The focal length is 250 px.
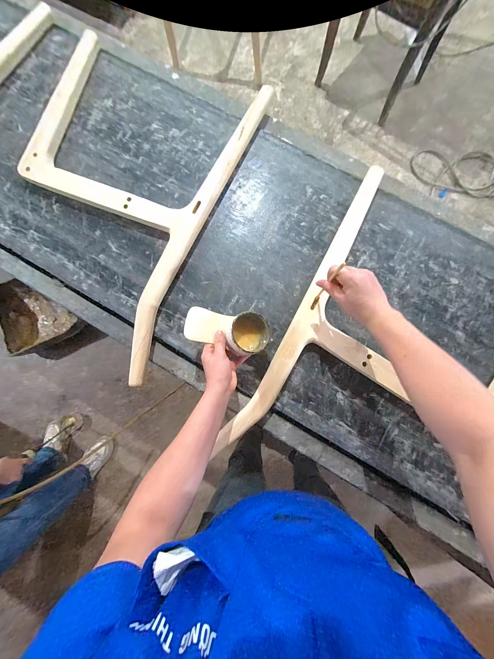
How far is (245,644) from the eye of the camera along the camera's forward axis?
160 mm

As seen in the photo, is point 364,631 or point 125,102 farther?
point 125,102

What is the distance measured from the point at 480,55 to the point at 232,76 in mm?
1376

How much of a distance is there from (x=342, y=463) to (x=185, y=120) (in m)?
0.92

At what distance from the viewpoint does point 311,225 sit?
1.942 feet

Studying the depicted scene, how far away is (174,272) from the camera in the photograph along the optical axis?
1.892 feet

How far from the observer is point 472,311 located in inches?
22.04

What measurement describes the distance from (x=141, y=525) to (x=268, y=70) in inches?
82.96

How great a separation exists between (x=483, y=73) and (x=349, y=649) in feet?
7.56

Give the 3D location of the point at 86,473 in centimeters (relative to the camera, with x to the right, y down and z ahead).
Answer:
(-70.3, 63.1, 107.4)

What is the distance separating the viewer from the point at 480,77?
133.0 cm

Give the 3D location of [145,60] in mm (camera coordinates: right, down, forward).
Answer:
(-272, -718, 655)

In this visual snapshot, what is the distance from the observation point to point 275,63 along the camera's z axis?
1431mm

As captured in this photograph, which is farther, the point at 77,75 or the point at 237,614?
the point at 77,75

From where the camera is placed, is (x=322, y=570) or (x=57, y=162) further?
(x=57, y=162)

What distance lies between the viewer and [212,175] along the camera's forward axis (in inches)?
23.10

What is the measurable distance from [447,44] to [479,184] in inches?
33.88

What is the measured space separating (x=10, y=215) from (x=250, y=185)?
0.62 metres

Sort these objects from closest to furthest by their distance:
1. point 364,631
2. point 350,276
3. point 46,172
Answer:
1. point 364,631
2. point 350,276
3. point 46,172

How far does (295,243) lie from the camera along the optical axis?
1.932 feet

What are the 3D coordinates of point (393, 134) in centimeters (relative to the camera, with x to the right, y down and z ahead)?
(80.8, -107.1, 135.0)

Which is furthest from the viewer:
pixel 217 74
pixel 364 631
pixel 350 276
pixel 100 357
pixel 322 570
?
pixel 217 74

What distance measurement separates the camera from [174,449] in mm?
385
